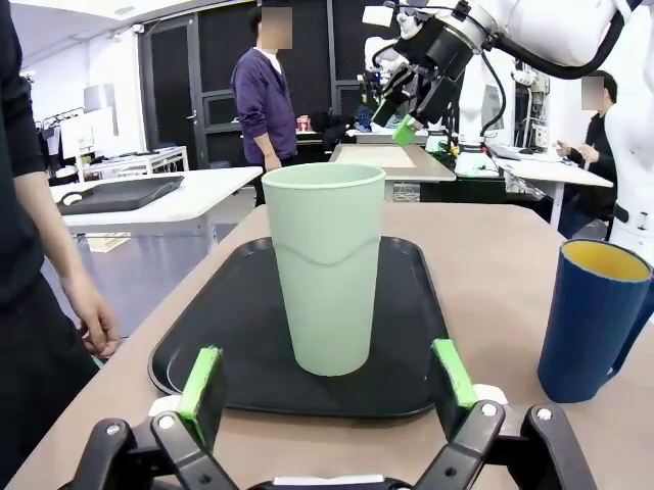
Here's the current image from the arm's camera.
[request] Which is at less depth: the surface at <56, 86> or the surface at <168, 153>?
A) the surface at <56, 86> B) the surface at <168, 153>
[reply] B)
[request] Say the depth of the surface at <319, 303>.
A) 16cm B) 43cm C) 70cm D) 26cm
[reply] D)
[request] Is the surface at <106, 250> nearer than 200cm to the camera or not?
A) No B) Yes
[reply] A)
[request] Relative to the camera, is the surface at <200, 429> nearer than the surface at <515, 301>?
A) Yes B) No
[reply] A)
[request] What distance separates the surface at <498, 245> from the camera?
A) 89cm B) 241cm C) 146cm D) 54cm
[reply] D)
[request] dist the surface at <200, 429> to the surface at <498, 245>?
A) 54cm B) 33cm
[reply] A)
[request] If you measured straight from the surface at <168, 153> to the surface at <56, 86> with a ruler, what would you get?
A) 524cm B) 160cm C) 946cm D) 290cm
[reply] D)
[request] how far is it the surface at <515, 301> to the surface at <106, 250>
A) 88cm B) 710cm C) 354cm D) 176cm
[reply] C)
